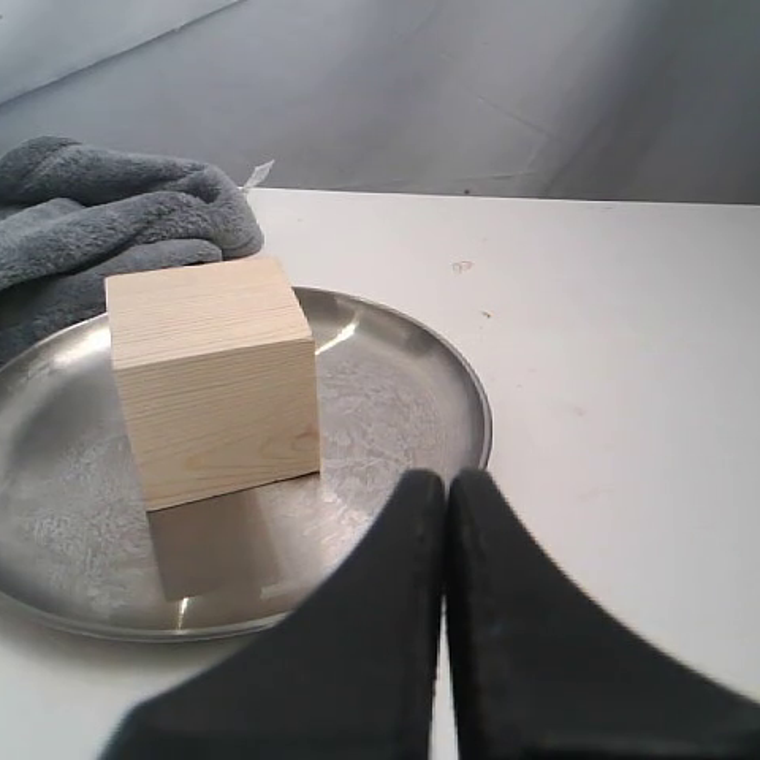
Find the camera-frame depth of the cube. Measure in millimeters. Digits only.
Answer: 335
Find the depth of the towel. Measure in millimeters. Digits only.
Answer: 461
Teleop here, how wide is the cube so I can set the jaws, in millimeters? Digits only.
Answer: 82
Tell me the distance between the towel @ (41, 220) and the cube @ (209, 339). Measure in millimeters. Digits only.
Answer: 197
